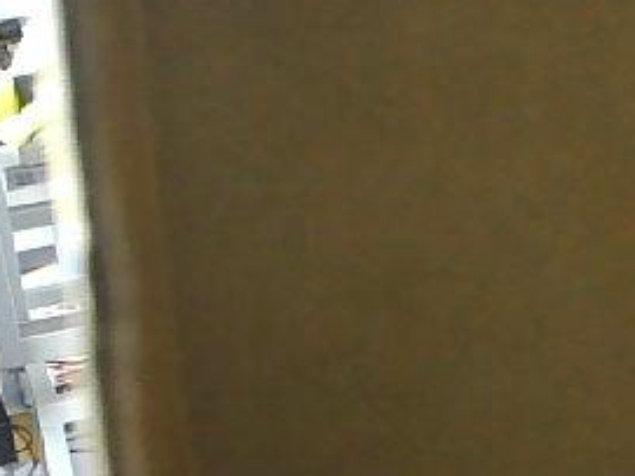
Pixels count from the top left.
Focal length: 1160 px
Estimate the distance that separates the surface at <429, 141> and the surface at <1, 350>. Measure in cm. Use a full sentence.
The direct distance between the surface at <429, 141> and the surface at <1, 350> works out to 200.4 centimetres.
Estimate the distance that separates the surface at <521, 62> and the board at <497, 207>. Measure in cm. Use a full sentence.
The direct distance between the surface at <521, 62> and the board at <497, 207> works out to 1.8 centimetres.
Estimate the distance that separates the surface at <575, 106> and the surface at <350, 320>. Measure in cm. Use a full sentence.
The direct distance between the surface at <575, 106> and the surface at <350, 320> works out to 3.8 centimetres.
Estimate the distance that separates the surface at <38, 280> and the surface at <347, 36>. Measure in cm. Use a full sentence.
The direct distance between the surface at <38, 280> and the surface at <347, 36> works out to 203.9 centimetres.
farther from camera: the board at <497, 207> or the surface at <38, 280>? Use a full sentence.
Ranking the board at <497, 207> and the surface at <38, 280> by depth, the farther comes out as the surface at <38, 280>.
depth of the surface at <347, 36>
Measure in cm. Use a full sentence.
The distance from the camera to the surface at <347, 36> comes out to 14.3 centimetres.
How far does the surface at <575, 106> lie from the point of view of this shot in cm? Use a full sentence.
The surface at <575, 106> appears at a camera distance of 15.0 centimetres.
